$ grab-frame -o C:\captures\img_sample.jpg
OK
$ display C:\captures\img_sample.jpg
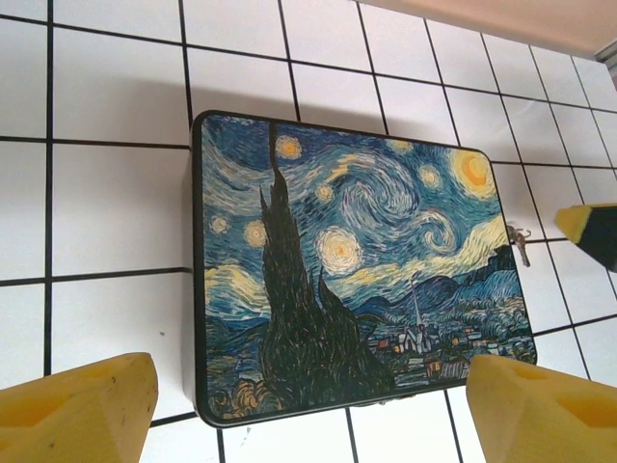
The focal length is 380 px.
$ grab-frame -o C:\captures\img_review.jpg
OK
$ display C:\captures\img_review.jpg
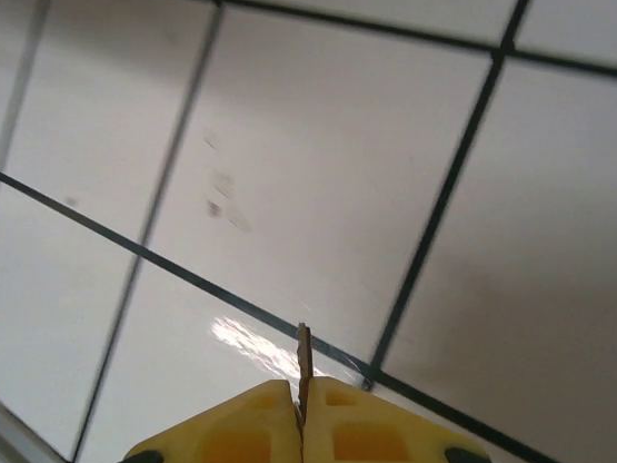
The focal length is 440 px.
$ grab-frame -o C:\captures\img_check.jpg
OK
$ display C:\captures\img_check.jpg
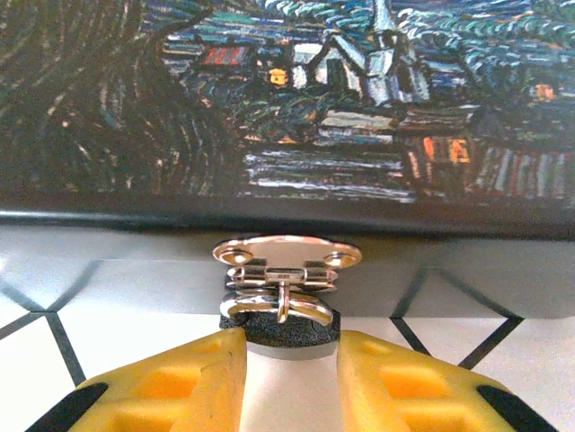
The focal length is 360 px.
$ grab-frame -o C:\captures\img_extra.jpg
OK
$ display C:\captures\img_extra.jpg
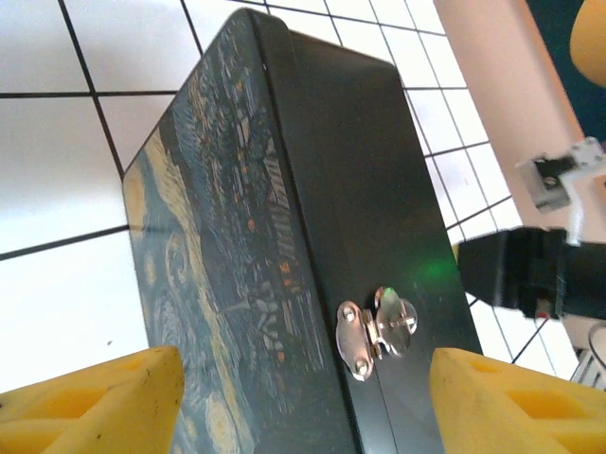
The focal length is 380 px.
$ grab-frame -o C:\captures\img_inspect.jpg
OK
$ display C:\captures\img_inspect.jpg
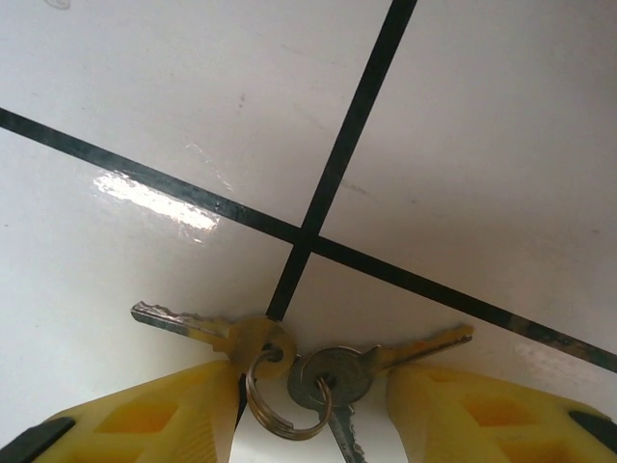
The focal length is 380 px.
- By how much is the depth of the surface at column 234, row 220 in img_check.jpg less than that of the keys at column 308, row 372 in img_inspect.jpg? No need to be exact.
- 1 inch
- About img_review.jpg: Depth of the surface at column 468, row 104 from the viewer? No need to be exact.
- about 5 inches
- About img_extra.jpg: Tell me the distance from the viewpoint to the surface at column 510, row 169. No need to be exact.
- about 26 inches
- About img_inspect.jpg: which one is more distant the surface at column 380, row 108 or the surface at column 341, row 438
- the surface at column 341, row 438
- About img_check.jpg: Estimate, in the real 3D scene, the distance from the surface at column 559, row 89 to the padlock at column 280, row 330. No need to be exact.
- about 4 inches
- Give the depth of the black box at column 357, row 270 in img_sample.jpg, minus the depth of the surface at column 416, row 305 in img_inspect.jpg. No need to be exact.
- 6 inches
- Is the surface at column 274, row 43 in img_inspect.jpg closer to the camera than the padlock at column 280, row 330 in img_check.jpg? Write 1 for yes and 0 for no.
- 1
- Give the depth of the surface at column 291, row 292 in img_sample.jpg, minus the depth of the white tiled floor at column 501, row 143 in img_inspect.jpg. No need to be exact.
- 6 inches
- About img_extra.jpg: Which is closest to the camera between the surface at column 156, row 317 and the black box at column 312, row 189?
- the black box at column 312, row 189
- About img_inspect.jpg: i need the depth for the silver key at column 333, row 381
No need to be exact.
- about 3 inches
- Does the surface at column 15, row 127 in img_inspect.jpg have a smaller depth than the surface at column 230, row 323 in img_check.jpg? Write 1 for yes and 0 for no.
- 1
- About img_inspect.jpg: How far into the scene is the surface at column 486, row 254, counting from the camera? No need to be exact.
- about 3 inches
